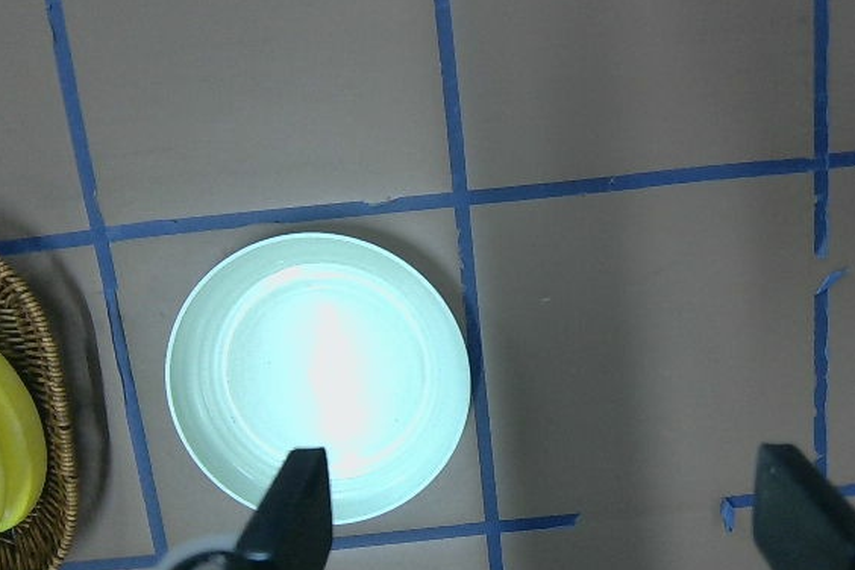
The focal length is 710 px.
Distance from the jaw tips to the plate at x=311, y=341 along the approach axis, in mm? 306 mm
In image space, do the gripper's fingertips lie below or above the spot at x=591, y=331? Below
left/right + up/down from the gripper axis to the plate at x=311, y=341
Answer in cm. Left: 13.7 cm, down: 5.8 cm
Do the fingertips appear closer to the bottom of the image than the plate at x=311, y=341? Yes
